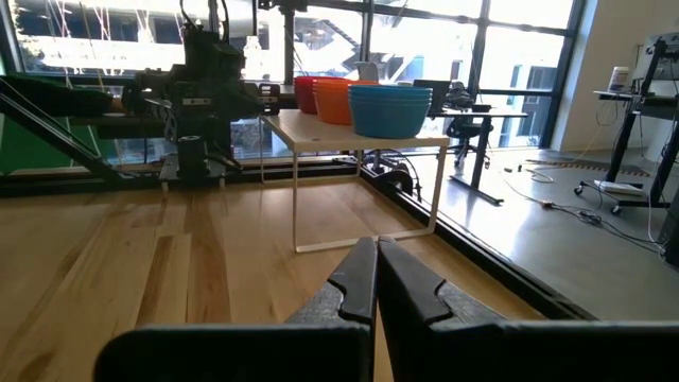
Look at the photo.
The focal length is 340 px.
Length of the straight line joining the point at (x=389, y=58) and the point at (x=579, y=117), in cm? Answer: approx. 259.8 centimetres
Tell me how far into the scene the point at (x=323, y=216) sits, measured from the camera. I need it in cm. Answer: approx. 59.8 centimetres
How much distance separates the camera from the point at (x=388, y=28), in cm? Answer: approx. 340.4 centimetres
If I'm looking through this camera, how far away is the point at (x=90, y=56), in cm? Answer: approx. 262.0 centimetres
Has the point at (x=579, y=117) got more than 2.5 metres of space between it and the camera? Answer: yes
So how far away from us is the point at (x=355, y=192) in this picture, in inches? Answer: approx. 28.5 inches
